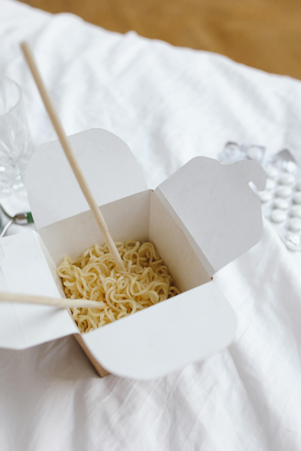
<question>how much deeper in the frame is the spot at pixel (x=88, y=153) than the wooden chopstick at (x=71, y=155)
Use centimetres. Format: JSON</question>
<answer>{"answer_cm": 8.2}</answer>
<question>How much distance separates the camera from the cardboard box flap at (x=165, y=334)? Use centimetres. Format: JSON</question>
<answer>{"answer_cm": 30.8}</answer>
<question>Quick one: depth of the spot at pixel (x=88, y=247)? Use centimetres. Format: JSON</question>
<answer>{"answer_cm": 44.7}</answer>
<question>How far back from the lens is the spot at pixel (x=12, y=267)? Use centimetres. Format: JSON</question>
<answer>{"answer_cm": 34.0}</answer>
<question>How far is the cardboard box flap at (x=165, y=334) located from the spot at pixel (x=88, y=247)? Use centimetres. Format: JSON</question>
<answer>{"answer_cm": 16.1}</answer>
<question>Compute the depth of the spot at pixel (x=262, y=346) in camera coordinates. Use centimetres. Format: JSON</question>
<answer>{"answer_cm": 43.1}</answer>
